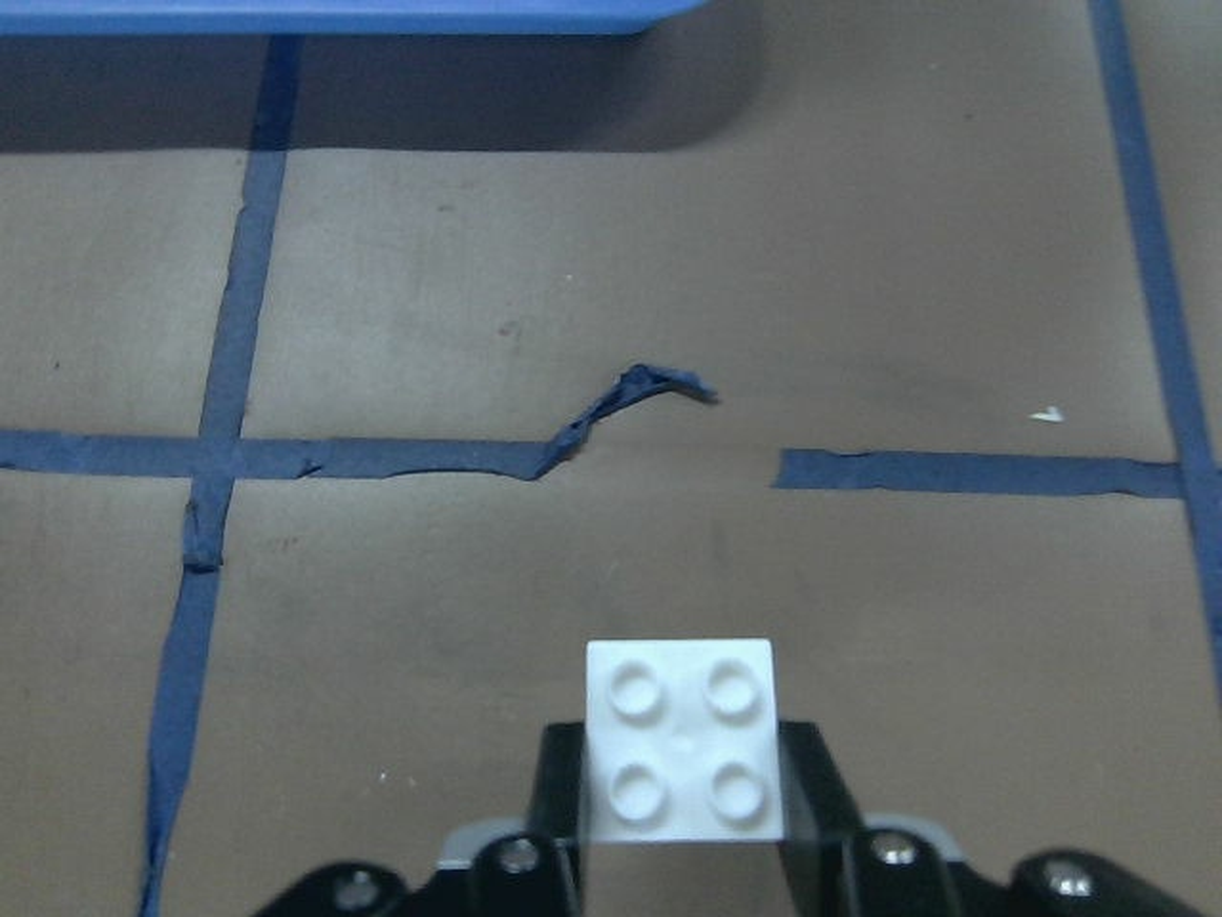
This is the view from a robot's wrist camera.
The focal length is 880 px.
- width of the white block: 0.031 metres
- camera range to the white block: 0.145 metres
